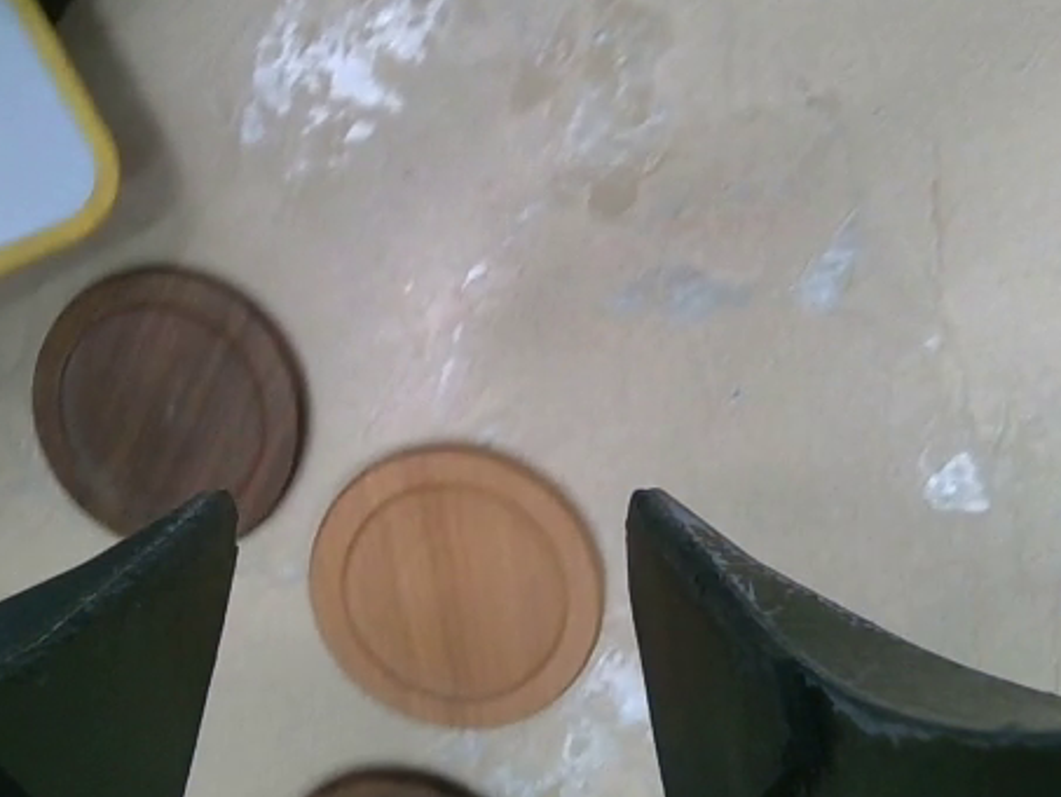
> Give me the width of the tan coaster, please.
Probably around 9.0 cm.
